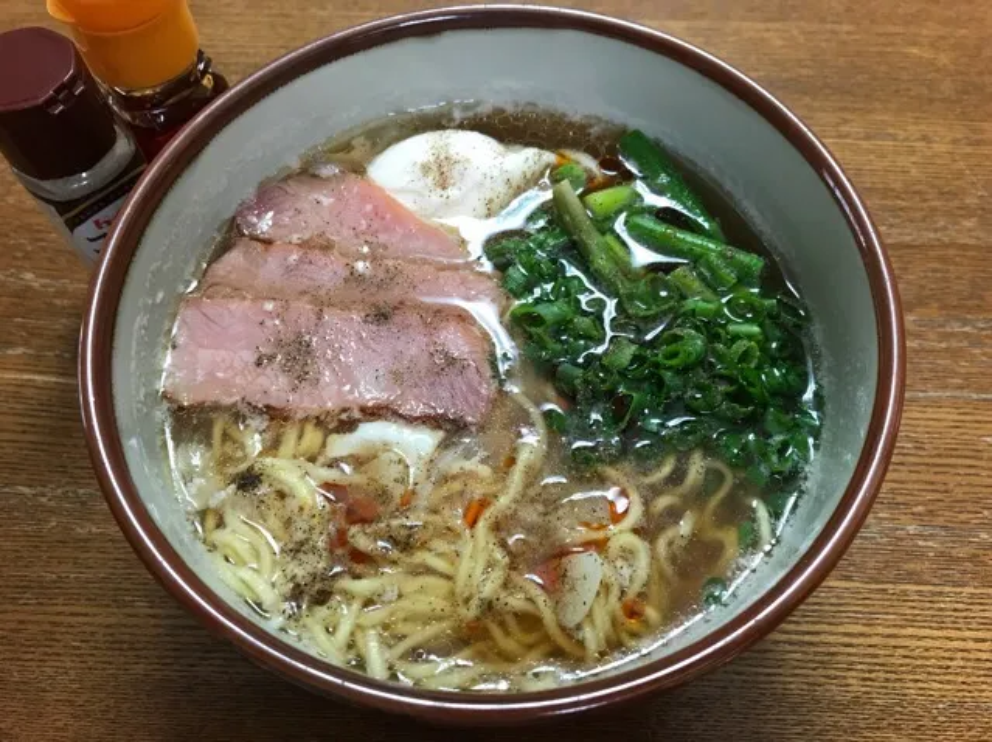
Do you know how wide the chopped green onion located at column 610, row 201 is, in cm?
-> 0.6 centimetres.
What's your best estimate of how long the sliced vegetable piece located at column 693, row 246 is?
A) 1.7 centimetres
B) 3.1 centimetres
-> B) 3.1 centimetres
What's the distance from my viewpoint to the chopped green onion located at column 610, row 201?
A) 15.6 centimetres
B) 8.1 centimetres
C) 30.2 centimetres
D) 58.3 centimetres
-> C) 30.2 centimetres
